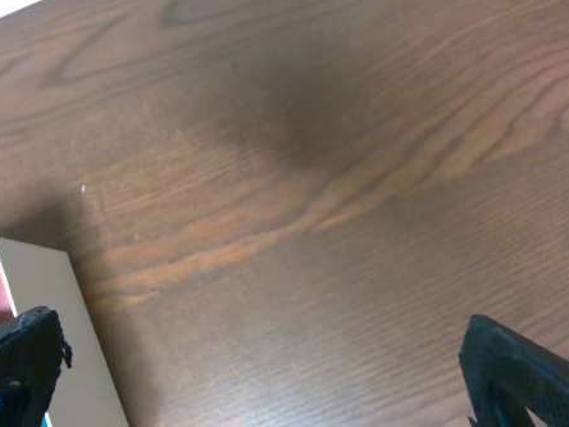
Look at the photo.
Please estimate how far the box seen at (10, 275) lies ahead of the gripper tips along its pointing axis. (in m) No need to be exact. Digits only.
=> 0.16
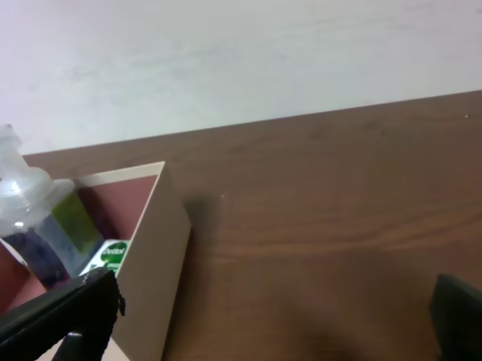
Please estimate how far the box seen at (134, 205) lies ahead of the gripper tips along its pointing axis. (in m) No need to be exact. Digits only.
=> 0.26
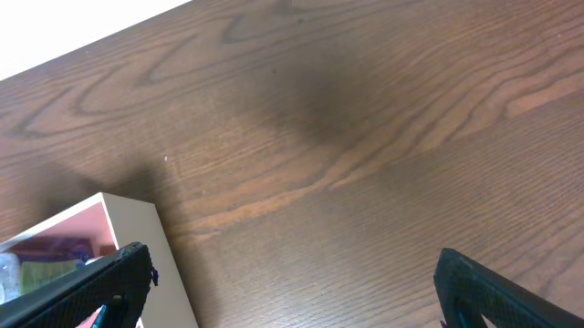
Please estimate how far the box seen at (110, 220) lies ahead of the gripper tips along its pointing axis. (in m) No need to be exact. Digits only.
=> 0.16
